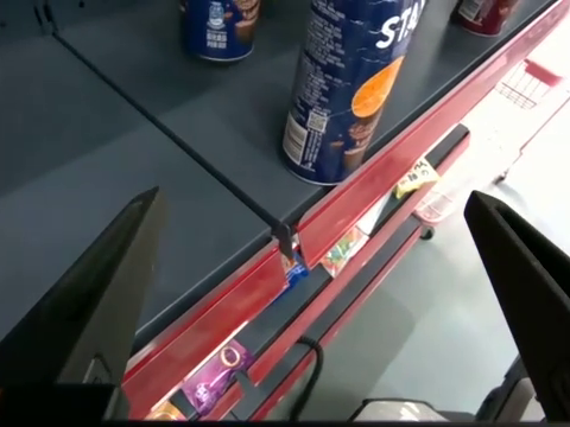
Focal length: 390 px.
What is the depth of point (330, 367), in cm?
114.0
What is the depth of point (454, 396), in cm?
119.1
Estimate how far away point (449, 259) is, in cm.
147.0
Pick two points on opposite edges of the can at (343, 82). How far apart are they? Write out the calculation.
Actual size ≈ 6.0 cm
Edges: (298, 65), (386, 98)
Apparent size = sqrt((386 - 298)^2 + (98 - 65)^2) = 94 px
